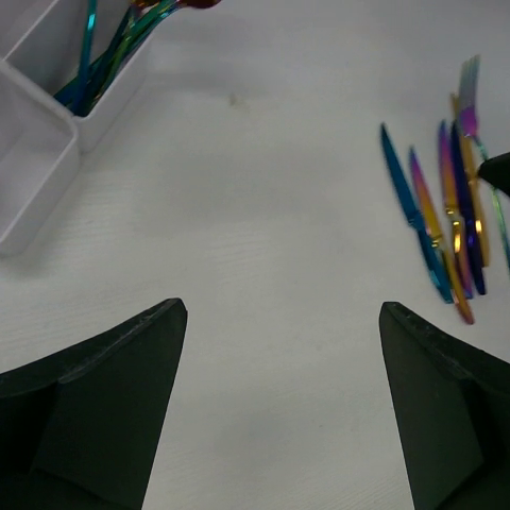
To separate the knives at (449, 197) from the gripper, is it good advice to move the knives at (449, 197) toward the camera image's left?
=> No
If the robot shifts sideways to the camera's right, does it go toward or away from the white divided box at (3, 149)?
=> Away from
